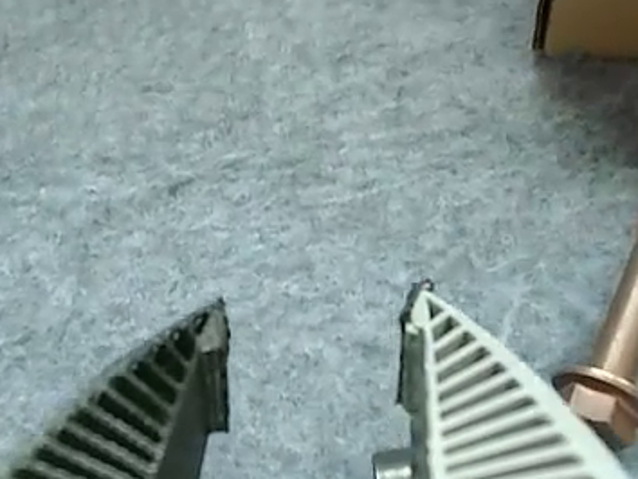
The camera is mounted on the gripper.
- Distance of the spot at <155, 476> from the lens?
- 9.6 centimeters.
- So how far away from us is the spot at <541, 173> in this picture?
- 20.4 centimeters.
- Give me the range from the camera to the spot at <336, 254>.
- 20.3 centimeters.
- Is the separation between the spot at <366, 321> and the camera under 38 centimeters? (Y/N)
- Y.
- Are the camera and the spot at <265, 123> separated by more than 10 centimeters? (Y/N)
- Y.
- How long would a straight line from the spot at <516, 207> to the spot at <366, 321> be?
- 4.6 centimeters.
